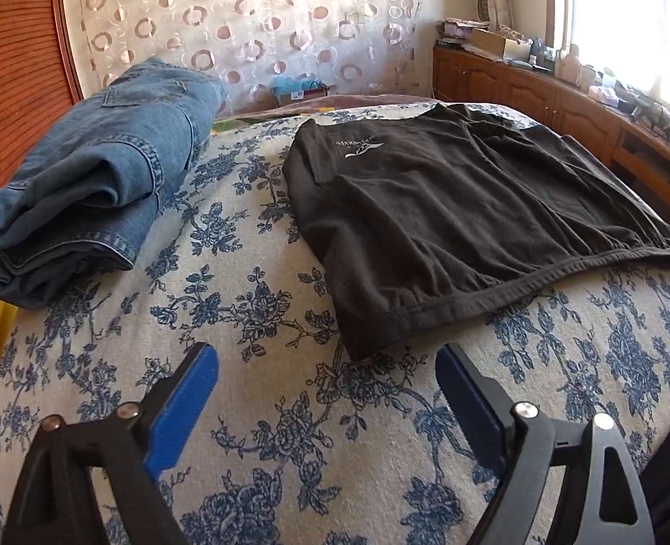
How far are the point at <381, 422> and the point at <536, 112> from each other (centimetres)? 167.0
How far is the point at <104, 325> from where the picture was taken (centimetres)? 15.4
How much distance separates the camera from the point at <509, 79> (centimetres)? 122.1
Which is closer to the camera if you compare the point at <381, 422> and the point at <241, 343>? point at <381, 422>
